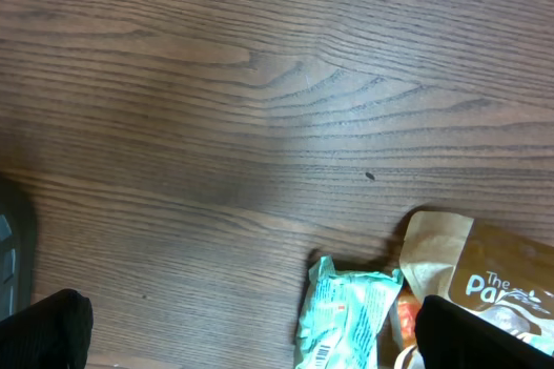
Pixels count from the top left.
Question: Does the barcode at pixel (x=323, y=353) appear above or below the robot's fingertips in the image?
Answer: The barcode at pixel (x=323, y=353) appears below the robot's fingertips in the image.

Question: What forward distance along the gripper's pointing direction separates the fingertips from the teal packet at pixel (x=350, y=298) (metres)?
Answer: Approx. 0.131 metres.

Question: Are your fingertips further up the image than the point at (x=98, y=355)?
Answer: Yes.

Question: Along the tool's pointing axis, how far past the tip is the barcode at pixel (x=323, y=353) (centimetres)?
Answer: It's 12.6 centimetres.

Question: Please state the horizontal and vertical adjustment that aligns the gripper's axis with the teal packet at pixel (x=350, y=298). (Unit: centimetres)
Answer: Move the gripper 7.8 centimetres right and 12.0 centimetres down.

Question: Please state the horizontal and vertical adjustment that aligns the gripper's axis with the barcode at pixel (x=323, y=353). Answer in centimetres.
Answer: The sideways and vertical offset from the gripper's axis to the barcode at pixel (x=323, y=353) is 6.2 centimetres right and 17.7 centimetres down.

